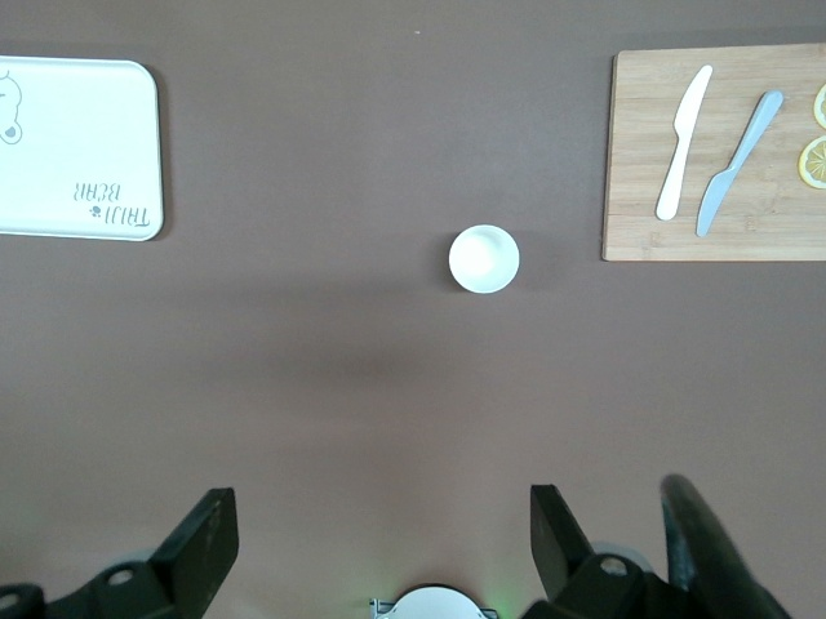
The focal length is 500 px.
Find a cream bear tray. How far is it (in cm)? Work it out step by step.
Pixel: (78, 143)
Endpoints: (83, 59), (83, 237)
Span in pixels = 237 - 59 = 178 px
True span: about 22.3 cm
Distance from the camera = focal length * true span / span in pixels = 500 * 22.3 / 178 = 62.6 cm
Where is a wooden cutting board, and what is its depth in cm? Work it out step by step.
Pixel: (645, 155)
Endpoints: (713, 48), (713, 261)
Span in pixels = 261 - 48 = 213 px
True span: about 24.0 cm
Distance from the camera = focal length * true span / span in pixels = 500 * 24.0 / 213 = 56.3 cm
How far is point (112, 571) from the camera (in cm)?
10.5
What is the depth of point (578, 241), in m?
0.621
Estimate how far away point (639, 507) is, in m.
0.685
